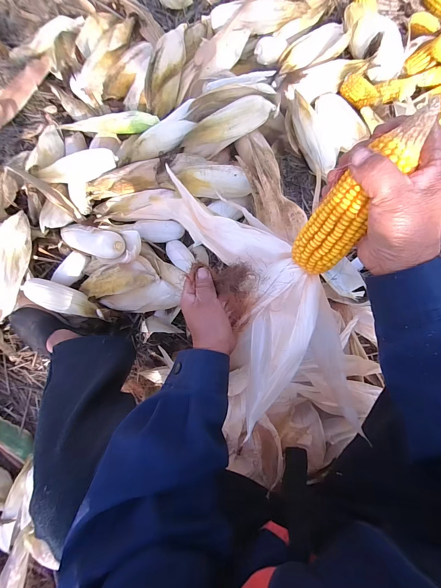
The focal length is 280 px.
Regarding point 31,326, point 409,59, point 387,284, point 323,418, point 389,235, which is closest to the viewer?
point 389,235

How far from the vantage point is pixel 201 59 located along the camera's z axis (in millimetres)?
603

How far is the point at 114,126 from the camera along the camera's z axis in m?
0.594

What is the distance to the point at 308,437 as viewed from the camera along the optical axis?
0.490m

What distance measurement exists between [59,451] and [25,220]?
522 millimetres

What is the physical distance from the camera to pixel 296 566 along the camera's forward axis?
9.03 inches

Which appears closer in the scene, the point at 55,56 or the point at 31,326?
the point at 31,326

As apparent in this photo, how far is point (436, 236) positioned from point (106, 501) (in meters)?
0.364

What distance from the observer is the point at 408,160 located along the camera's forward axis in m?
0.208

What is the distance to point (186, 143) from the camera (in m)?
0.609

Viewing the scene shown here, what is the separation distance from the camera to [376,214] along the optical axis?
21.6 centimetres

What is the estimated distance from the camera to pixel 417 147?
0.676 ft

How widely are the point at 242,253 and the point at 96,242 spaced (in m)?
0.381

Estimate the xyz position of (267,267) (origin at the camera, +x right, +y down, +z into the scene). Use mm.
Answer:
(58, -33, 347)

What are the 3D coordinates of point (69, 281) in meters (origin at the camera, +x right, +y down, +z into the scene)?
(-0.358, -0.029, 0.657)

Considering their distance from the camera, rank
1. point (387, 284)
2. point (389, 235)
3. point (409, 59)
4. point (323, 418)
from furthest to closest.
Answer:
1. point (409, 59)
2. point (323, 418)
3. point (387, 284)
4. point (389, 235)

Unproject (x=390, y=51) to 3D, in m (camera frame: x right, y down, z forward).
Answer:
(0.391, -0.556, 0.636)

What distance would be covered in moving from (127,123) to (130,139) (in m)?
0.037

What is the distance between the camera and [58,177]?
1.989ft

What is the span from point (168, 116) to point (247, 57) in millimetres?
291

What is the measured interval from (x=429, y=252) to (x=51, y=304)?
25.58 inches

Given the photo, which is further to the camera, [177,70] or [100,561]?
[177,70]

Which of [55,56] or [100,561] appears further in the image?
[55,56]
